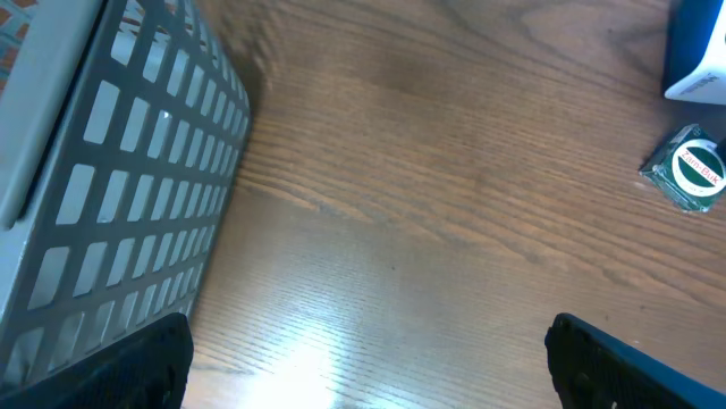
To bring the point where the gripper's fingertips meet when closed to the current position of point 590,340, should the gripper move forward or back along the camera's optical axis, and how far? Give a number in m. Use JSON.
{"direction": "back", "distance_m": 0.019}

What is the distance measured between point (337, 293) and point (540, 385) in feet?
0.757

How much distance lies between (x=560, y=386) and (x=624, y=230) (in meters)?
0.372

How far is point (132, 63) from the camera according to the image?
167 millimetres

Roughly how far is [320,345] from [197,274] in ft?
0.472

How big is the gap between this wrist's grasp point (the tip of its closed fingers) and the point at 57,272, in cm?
14.8

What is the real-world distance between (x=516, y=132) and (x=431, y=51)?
4.93 inches

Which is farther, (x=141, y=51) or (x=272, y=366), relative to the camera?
(x=272, y=366)

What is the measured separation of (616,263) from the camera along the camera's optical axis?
0.381m

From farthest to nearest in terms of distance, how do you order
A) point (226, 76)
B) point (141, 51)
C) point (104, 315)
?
point (226, 76) > point (104, 315) > point (141, 51)

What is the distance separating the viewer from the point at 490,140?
39.0 centimetres

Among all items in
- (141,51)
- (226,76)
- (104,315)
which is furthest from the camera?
(226,76)

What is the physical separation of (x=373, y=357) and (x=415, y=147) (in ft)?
0.737

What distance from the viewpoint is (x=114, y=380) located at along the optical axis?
0.072 metres

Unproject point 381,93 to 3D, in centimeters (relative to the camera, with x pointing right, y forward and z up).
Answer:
(1.8, 39.5, 12.0)

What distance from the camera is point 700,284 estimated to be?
1.239 ft

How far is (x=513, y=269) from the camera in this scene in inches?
15.10

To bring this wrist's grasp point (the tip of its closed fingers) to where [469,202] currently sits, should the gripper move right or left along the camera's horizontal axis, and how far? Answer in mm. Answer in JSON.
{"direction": "right", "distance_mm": 111}

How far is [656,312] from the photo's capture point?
378 millimetres

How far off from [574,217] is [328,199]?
0.851 ft

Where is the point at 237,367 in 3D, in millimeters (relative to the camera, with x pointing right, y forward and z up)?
(-134, 387, -171)

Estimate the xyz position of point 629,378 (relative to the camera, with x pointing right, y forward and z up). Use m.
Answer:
(0.047, 0.064, -0.031)

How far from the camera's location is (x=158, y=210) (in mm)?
234

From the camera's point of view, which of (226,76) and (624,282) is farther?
(624,282)

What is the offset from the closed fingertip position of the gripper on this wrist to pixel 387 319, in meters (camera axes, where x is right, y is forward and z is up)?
(0.025, 0.290, -0.086)

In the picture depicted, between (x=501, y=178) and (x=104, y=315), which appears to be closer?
(x=104, y=315)

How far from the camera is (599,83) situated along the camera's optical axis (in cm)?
38.9
